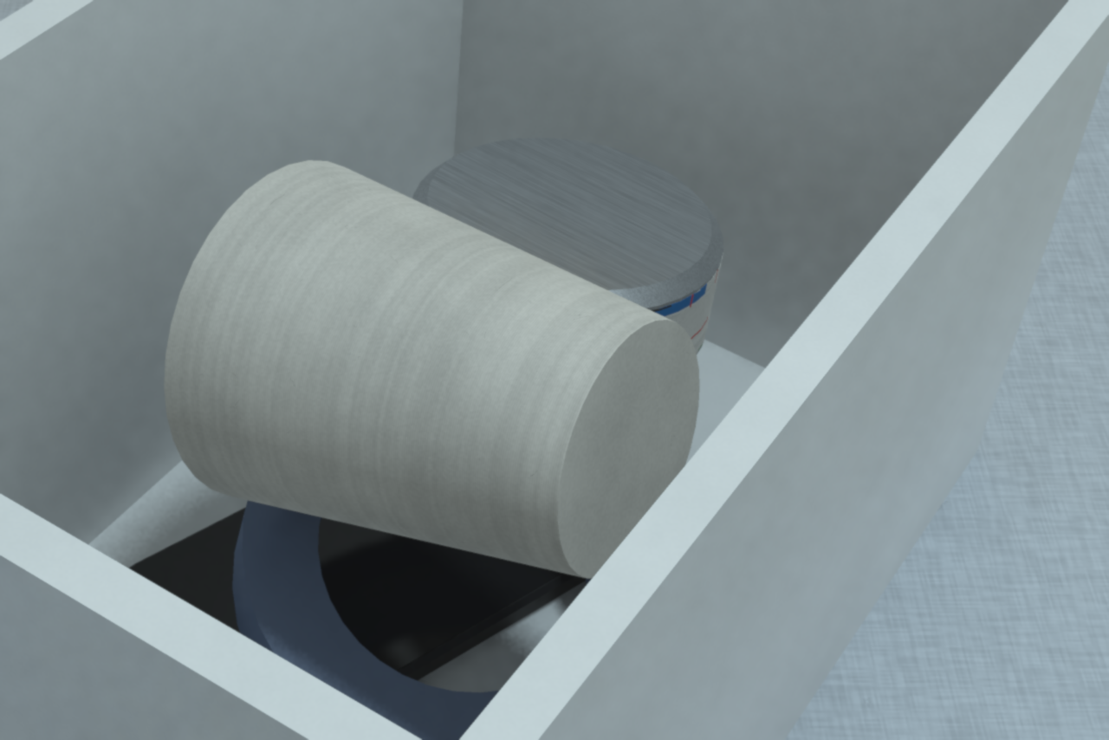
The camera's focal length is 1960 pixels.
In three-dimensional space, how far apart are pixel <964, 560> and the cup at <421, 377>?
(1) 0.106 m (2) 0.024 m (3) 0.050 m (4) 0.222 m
4
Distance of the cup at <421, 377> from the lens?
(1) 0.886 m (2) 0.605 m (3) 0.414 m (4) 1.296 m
3
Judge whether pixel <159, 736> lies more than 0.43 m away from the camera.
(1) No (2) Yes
1
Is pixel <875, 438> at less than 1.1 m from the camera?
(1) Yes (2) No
1
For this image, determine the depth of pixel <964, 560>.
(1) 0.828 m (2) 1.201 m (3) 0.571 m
3
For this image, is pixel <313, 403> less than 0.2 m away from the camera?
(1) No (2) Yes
1
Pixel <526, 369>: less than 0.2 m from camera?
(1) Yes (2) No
2
